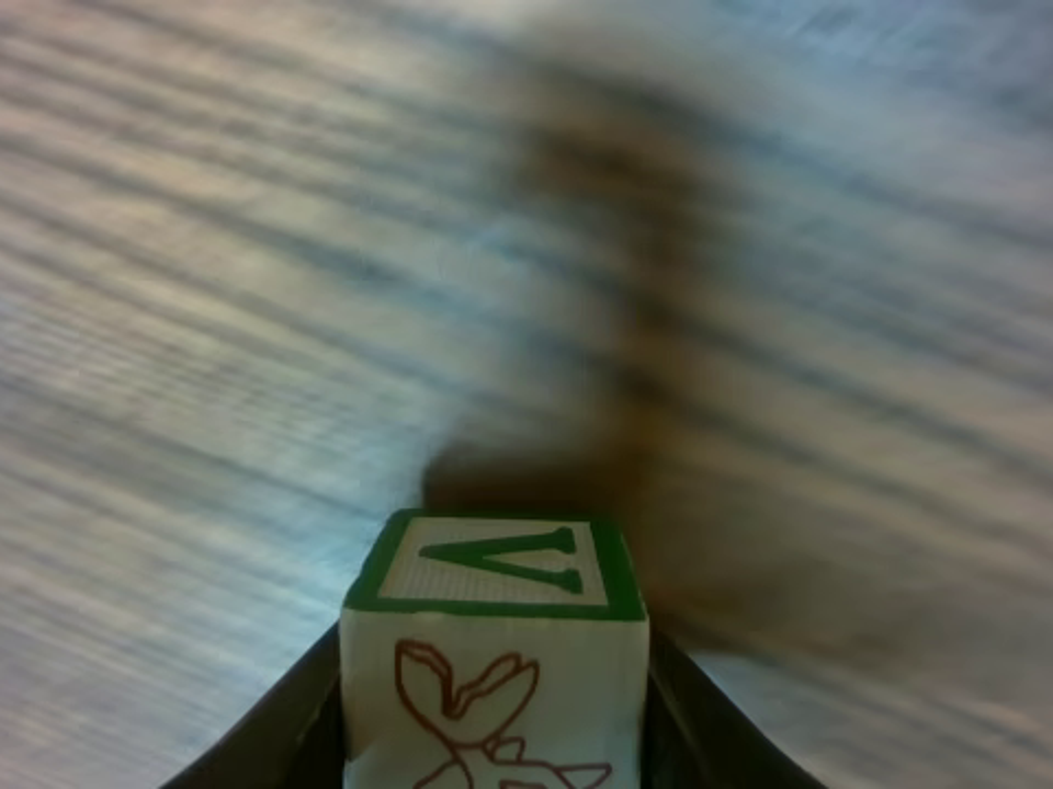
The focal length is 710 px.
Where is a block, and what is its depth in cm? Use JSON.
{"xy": [492, 621], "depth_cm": 7.1}
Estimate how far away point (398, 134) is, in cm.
9.0
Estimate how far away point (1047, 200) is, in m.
0.079
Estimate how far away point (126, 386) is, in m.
0.105
